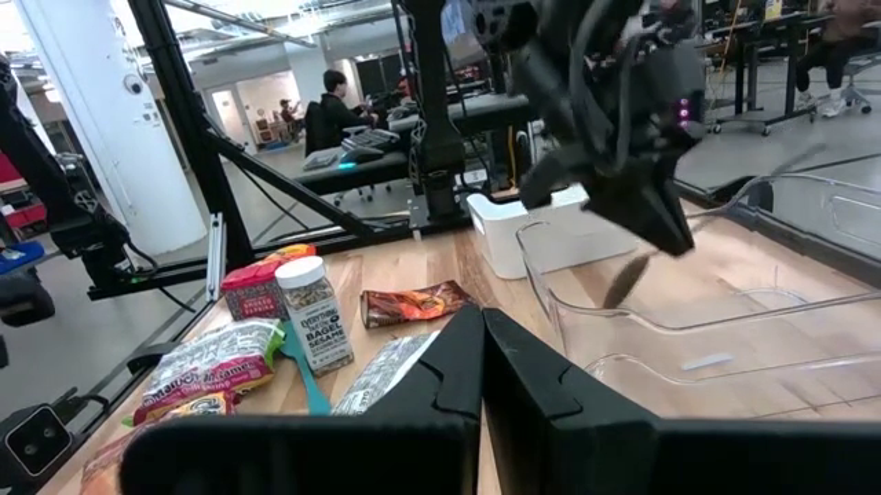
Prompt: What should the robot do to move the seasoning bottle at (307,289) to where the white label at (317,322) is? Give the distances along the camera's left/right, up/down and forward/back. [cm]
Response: right 0.4, down 3.3, forward 1.6

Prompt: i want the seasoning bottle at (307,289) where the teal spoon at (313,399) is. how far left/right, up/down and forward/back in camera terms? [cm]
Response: right 0.7, down 9.8, back 0.8

